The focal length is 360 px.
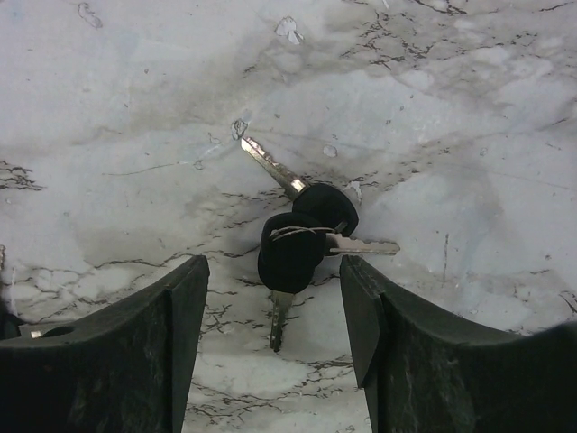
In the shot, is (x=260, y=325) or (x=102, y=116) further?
(x=260, y=325)

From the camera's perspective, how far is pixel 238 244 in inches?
6.74

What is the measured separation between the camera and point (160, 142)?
162mm

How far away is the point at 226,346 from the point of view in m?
0.186

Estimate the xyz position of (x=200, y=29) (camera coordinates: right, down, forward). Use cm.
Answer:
(-3.8, -8.0, 14.9)

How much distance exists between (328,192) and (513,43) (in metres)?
0.095

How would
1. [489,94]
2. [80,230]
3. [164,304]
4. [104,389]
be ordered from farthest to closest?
[80,230] → [489,94] → [164,304] → [104,389]

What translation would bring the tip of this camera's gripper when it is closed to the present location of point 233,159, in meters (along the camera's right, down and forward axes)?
(-0.019, -0.045, 0.012)

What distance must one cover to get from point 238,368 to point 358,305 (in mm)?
104

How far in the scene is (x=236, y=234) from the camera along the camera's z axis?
170 millimetres

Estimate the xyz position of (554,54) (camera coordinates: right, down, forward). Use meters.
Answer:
(0.107, -0.066, 0.142)

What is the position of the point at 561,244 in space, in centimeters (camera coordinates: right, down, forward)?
(12.4, 1.2, 16.0)

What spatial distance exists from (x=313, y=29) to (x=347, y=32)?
1.4 cm

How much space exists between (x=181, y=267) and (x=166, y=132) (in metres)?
0.068

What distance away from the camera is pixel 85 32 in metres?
0.152

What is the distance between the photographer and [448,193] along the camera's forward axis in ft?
0.519

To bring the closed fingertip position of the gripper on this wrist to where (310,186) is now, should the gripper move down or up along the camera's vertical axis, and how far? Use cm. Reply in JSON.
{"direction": "up", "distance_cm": 3.2}

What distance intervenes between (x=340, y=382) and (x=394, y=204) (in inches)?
3.88

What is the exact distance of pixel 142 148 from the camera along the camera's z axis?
0.163 metres

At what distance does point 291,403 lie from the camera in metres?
0.192

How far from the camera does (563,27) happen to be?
139 millimetres

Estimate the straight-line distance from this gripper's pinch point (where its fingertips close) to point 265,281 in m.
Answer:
0.019

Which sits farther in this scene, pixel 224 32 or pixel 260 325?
pixel 260 325

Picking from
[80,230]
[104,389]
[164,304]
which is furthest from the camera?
[80,230]

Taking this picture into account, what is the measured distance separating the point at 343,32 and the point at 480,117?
68mm

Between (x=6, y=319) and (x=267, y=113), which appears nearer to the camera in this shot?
(x=267, y=113)

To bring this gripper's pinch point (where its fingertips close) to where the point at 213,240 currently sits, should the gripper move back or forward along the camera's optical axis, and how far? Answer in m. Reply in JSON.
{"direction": "forward", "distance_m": 0.022}
